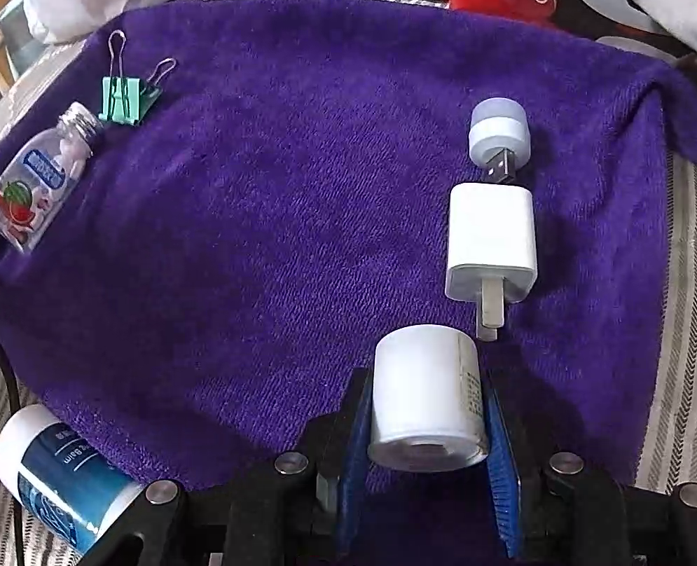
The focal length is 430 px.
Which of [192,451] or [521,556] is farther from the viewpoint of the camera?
[192,451]

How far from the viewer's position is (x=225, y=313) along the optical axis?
150 mm

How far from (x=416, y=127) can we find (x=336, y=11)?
0.077 meters

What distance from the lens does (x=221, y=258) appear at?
160 mm

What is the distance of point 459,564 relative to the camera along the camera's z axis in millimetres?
94

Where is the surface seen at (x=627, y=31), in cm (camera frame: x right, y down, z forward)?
(14.1, -13.6, 16.4)

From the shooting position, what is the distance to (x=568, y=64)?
142 millimetres

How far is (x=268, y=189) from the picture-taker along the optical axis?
0.170 metres

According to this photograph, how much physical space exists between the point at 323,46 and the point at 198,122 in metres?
0.073

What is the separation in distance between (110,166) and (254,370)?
0.146 m

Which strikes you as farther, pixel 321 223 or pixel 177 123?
pixel 177 123

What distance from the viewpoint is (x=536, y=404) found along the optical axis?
4.54 inches

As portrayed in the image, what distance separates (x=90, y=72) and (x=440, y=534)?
309mm

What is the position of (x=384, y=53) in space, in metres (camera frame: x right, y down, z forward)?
(0.013, -0.107, 0.182)

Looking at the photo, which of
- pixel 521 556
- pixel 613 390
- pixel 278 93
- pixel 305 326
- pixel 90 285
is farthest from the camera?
pixel 278 93

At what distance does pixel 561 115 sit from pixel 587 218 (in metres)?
0.047

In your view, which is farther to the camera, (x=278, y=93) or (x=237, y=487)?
(x=278, y=93)

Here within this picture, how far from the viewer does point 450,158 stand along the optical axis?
0.526ft

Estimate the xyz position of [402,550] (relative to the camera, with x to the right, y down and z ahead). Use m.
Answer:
(0.011, 0.072, 0.099)

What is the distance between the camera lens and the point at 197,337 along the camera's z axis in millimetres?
148

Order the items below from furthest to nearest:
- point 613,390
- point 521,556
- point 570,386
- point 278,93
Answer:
point 278,93
point 570,386
point 613,390
point 521,556

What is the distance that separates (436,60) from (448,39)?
1.2 cm

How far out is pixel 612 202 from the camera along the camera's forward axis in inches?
5.10
